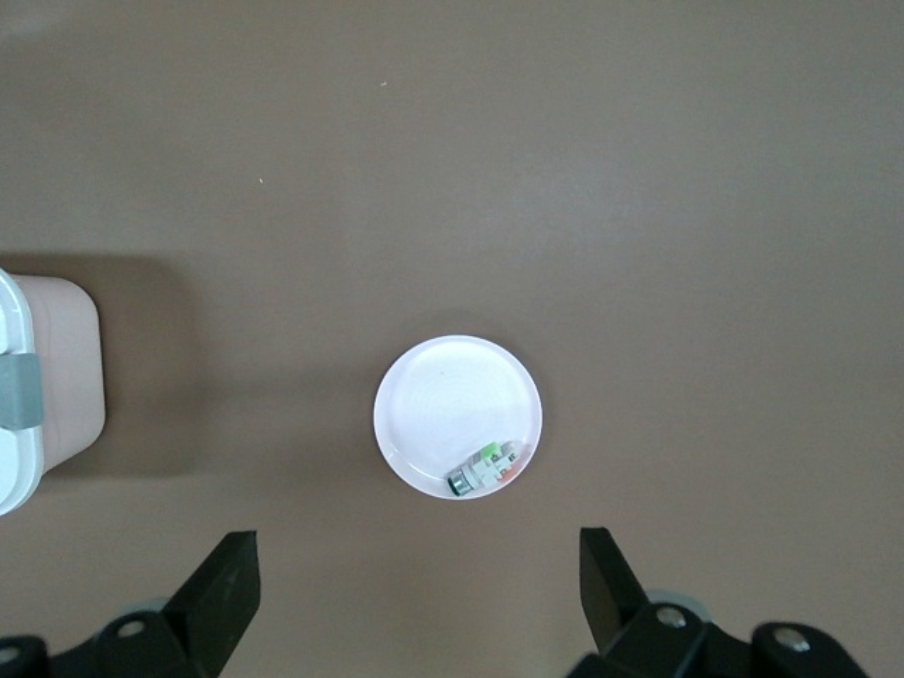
Q: How much more must the gripper move forward for its fingers to be level with the white plate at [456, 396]?
A) 82.6 cm
B) 44.5 cm
A: B) 44.5 cm
Q: To get my fingers lined up with the white plate, which way and how far do I move sideways?
A: 1.7 cm to the right
